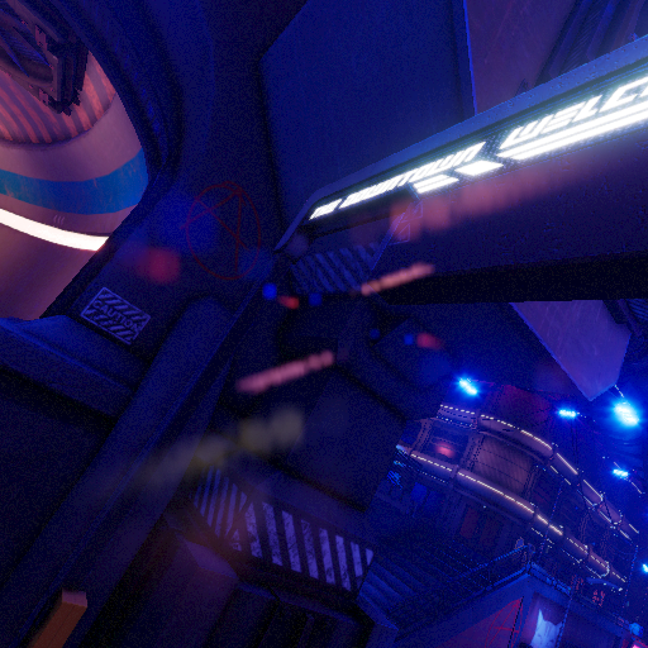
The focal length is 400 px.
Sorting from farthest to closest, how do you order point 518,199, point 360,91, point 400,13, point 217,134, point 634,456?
point 634,456 → point 217,134 → point 360,91 → point 400,13 → point 518,199

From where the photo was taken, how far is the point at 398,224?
2965 mm

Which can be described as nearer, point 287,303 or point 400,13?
point 400,13

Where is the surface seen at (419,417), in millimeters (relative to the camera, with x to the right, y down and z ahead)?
(1946, 1875, 8079)

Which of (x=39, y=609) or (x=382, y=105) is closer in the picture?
(x=39, y=609)

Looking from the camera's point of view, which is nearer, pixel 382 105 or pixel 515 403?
pixel 382 105

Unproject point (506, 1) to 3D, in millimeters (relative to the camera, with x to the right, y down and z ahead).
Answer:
(2253, -3954, 4787)

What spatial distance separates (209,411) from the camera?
6.85m

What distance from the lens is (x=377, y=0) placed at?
17.9 ft

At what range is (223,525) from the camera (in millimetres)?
6095

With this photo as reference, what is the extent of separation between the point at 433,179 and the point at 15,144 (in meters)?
28.3

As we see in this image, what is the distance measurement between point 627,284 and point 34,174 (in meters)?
29.0

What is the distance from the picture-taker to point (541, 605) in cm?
1929

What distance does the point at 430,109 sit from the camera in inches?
199

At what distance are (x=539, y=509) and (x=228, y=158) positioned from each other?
33200 mm

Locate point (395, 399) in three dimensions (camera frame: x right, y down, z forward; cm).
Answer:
(139, 145, 773)

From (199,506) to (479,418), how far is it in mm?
27818

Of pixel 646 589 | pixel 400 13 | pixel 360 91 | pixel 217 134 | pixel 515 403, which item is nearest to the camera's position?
pixel 400 13

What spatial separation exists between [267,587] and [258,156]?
306 inches

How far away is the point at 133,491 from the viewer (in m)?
4.04

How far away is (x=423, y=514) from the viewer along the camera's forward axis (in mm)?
30611

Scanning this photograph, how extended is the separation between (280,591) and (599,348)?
6197 millimetres

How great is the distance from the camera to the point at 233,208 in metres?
8.24
